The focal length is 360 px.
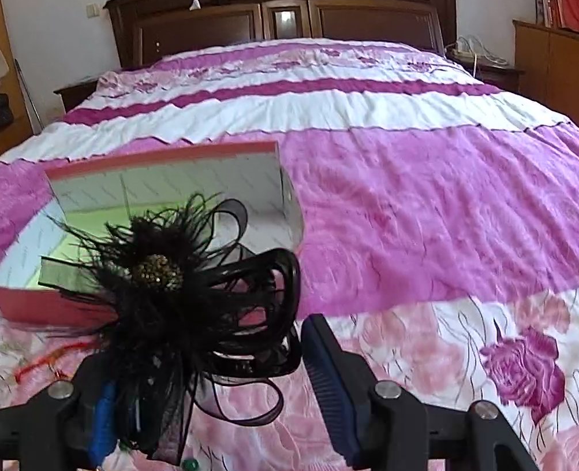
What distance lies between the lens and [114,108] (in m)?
0.944

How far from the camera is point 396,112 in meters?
0.686

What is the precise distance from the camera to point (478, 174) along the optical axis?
1.406 ft

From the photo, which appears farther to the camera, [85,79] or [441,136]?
[85,79]

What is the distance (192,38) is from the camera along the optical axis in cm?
166.2

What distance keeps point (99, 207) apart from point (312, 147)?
1.019 ft

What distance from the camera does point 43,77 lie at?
1.816 metres

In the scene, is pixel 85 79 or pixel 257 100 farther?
pixel 85 79

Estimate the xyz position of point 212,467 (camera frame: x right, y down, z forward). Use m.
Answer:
(-0.037, 0.129, 0.163)

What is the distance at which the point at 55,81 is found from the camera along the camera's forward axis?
1843 mm

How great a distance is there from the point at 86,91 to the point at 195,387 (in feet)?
6.590

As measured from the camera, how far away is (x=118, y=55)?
1.778 meters

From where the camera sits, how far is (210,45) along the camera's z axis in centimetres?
167.4

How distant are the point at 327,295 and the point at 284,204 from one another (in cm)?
11.8

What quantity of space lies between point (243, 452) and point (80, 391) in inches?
5.46

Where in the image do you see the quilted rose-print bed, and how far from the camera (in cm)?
[481, 201], 37.6 cm

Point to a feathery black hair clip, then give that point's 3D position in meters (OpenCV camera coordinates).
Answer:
(175, 288), at (-0.029, 0.014, 0.089)

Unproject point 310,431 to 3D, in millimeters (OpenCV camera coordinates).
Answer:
(16, 112, 183)

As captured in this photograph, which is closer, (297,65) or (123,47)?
(297,65)
